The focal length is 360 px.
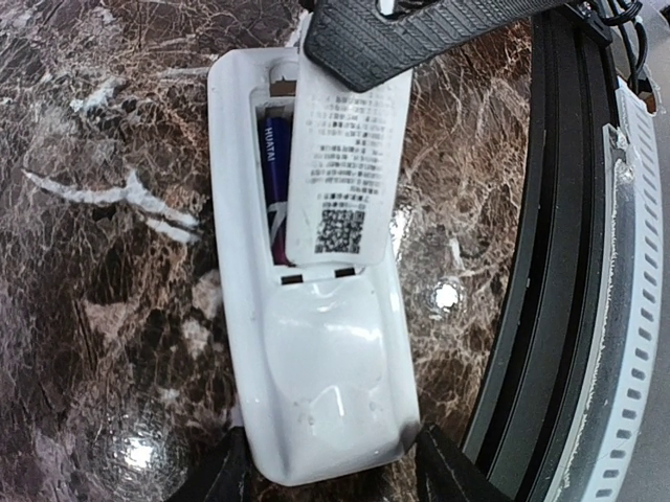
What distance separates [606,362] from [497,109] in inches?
5.08

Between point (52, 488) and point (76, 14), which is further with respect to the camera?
point (76, 14)

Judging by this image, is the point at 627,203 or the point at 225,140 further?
the point at 627,203

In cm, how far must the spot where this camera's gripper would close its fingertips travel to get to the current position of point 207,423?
3.8

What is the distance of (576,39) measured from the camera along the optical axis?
17.9cm

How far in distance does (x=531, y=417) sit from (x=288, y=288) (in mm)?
112

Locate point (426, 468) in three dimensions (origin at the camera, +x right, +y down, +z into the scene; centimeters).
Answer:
(2.7, 5.9, 8.3)

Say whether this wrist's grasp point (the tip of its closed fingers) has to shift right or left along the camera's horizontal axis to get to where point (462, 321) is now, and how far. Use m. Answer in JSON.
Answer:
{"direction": "right", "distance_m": 0.045}

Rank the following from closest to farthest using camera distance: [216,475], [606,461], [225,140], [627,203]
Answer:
1. [216,475]
2. [225,140]
3. [606,461]
4. [627,203]

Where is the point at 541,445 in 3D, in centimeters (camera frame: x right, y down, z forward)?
(9.0, 8.0, 11.6)

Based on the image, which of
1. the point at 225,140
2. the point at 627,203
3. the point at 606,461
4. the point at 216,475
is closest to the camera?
the point at 216,475

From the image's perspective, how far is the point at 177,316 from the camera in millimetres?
99

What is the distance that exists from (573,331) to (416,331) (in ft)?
0.261

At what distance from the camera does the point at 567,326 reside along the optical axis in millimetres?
128

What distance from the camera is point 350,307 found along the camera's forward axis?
89mm

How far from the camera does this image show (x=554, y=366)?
0.404 ft

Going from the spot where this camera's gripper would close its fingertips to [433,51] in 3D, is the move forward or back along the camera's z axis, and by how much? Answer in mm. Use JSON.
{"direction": "back", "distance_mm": 34}

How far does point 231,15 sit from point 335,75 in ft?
0.320

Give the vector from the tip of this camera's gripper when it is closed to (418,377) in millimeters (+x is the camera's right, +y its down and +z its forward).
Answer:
(28, -13, 19)

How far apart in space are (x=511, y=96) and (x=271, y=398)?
163 mm

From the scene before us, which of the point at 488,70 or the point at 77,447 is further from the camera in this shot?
the point at 488,70

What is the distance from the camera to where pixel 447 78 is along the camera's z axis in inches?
5.41

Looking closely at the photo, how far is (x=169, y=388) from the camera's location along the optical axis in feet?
0.310

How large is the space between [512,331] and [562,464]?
0.235ft

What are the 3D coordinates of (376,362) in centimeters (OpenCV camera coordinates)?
(1.3, 2.8, 8.9)

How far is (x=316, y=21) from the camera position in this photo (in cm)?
5.5

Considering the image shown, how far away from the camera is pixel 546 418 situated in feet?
0.389
